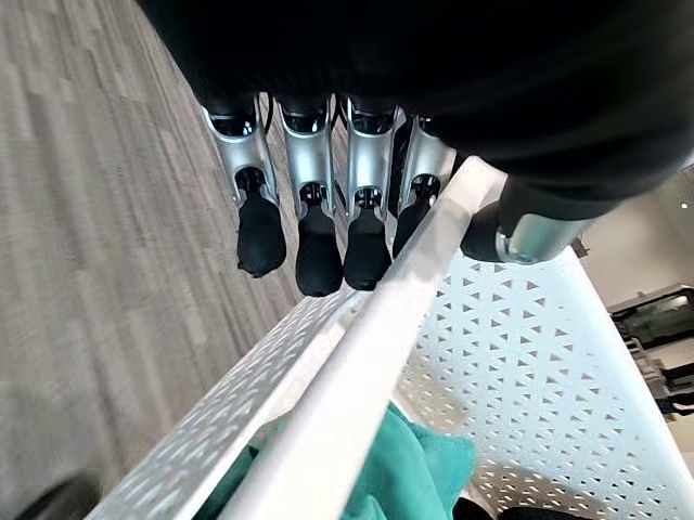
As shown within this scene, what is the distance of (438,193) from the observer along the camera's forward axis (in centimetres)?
12.0

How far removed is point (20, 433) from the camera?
0.482 meters

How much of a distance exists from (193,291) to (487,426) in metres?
0.709

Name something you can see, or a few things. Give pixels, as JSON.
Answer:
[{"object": "white laundry basket", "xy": [358, 356]}]

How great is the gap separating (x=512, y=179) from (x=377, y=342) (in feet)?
0.160

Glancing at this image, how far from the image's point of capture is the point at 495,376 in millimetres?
205

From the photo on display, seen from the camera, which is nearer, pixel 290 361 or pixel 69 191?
pixel 290 361

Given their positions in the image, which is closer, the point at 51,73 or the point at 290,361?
the point at 290,361

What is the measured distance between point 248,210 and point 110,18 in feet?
4.214

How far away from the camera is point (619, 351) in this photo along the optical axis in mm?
159

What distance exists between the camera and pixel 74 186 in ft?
2.254

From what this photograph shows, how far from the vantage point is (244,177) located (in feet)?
0.381

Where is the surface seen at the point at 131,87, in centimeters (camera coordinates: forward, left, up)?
(90.9, 59.1, 51.0)

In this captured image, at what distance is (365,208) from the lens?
12.0 centimetres

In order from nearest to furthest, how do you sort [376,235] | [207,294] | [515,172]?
[515,172] < [376,235] < [207,294]

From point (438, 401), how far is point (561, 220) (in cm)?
19.6

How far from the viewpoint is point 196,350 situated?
722mm

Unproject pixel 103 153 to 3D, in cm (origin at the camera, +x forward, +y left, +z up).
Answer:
(76.7, 56.1, 28.2)
